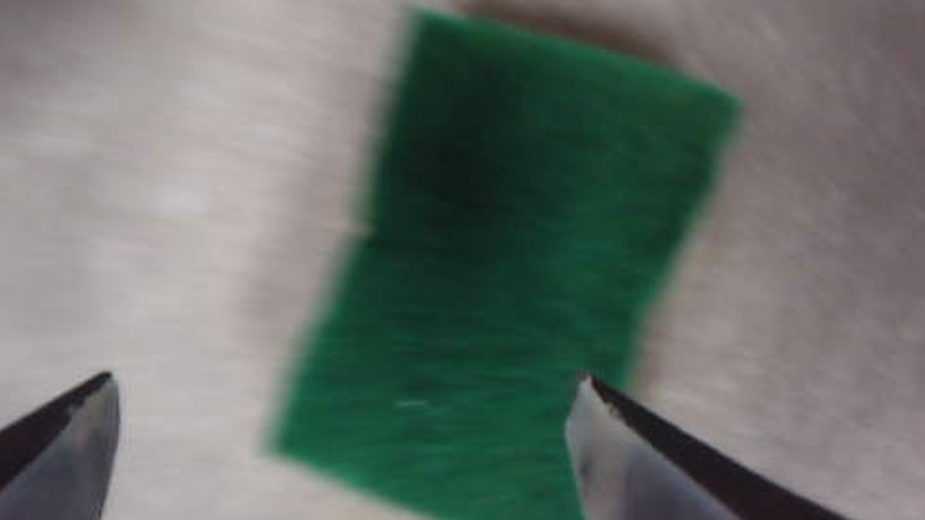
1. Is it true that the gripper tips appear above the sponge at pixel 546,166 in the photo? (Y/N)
N.
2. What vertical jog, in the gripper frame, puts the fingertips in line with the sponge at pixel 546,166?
The gripper should go 2.1 centimeters up.
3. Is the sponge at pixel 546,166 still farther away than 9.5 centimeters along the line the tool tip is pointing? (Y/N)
N
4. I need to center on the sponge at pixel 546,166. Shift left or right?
Right, that's it.
